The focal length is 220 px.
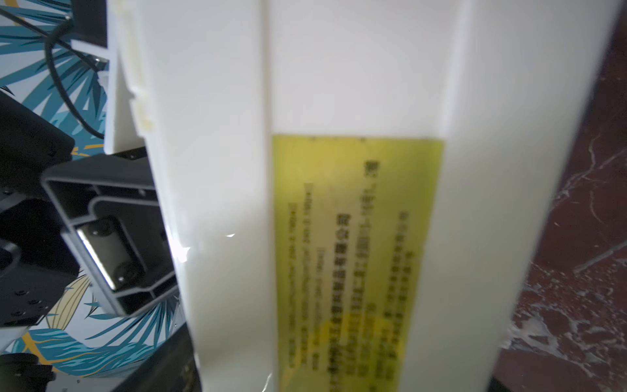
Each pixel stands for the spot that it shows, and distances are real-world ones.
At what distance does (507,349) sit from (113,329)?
3.292ft

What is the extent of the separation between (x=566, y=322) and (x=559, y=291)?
0.067 ft

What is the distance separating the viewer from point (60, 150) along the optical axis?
0.147 m

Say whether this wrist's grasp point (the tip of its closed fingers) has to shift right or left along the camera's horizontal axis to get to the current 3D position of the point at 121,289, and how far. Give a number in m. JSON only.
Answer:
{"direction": "left", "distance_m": 0.078}

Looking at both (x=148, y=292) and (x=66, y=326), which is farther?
(x=66, y=326)

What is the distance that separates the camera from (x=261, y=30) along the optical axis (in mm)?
43

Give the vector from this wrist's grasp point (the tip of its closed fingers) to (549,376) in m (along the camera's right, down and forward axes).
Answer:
(0.182, 0.079, 0.072)

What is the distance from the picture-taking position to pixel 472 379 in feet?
0.195

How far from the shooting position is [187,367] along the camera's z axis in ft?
0.212

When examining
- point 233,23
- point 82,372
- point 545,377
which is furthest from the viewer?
point 82,372

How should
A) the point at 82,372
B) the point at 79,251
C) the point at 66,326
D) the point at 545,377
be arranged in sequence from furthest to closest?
the point at 82,372 → the point at 66,326 → the point at 545,377 → the point at 79,251

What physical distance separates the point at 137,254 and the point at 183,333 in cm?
4.8

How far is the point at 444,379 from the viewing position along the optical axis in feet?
0.201

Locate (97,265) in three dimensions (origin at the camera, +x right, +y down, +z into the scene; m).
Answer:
(-0.084, 0.027, 0.087)

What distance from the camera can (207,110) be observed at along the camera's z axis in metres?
0.047

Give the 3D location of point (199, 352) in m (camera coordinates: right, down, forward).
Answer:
(-0.032, 0.043, 0.064)

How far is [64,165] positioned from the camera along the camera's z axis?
0.293 feet

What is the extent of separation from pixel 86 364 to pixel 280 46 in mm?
1150

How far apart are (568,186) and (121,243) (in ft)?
0.965

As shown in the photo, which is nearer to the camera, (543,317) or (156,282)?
(156,282)

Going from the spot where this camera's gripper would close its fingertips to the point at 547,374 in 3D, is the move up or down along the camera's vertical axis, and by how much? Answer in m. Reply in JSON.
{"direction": "down", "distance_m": 0.078}

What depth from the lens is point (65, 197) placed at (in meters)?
0.082

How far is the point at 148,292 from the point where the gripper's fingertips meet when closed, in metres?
0.073

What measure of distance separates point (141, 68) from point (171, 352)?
0.231ft

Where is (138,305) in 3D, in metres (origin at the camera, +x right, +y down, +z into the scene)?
(-0.074, 0.046, 0.096)

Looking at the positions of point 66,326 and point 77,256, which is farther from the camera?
point 66,326

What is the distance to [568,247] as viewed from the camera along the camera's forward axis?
0.168 meters
